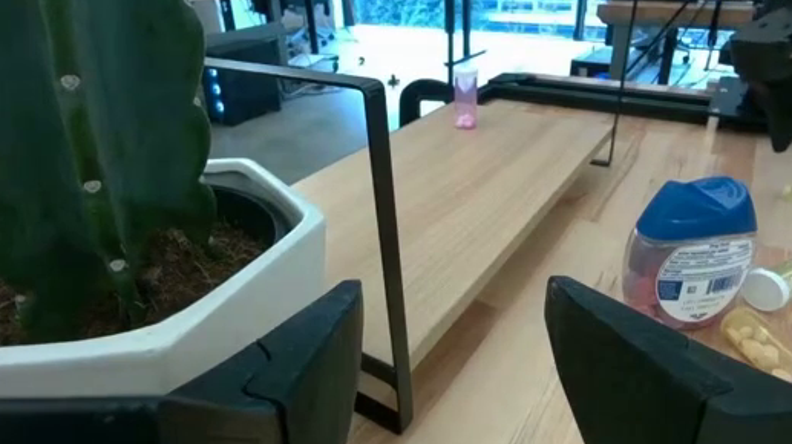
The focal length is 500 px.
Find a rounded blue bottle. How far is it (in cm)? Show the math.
Position in the image: (693, 247)
Endpoints: (638, 219), (746, 273)
Size in the image = √((746 − 638)² + (273 − 219)²) = 121 px
Real size ≈ 7.2 cm
Distance = focal length × real size / size in the image = 500 × 7.2 / 121 = 29.8 cm
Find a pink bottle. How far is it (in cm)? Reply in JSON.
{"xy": [466, 95], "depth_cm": 52.9}
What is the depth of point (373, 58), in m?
3.971
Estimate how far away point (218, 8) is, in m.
3.524
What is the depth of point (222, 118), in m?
3.270
